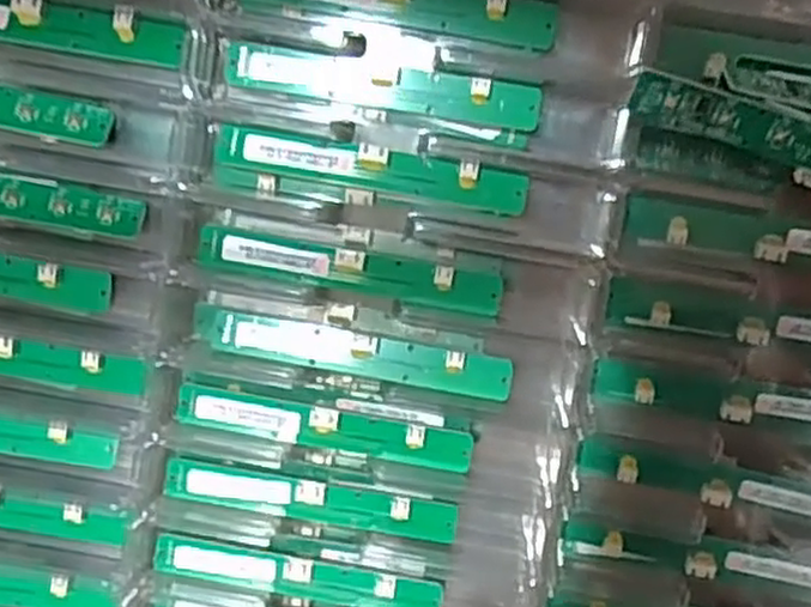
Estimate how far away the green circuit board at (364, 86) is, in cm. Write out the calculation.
Opposite edges: (225, 64), (540, 112)
Real size ≈ 14.2 cm
Apparent size = √((540 - 225)² + (112 - 64)²) = 319 px
Focal length ≈ 870 px
Depth = focal length · real size / apparent size = 870 · 14.2 / 319 = 38.7 cm
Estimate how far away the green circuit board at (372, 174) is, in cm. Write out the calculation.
Opposite edges: (214, 139), (528, 195)
Real size ≈ 14.3 cm
Apparent size = √((528 - 214)² + (195 - 139)²) = 319 px
Depth = focal length · real size / apparent size = 870 · 14.3 / 319 = 39.0 cm
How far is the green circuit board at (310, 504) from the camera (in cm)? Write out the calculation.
Opposite edges: (165, 475), (456, 524)
Real size ≈ 14.0 cm
Apparent size = √((456 - 165)² + (524 - 475)²) = 295 px
Depth = focal length · real size / apparent size = 870 · 14.0 / 295 = 41.3 cm
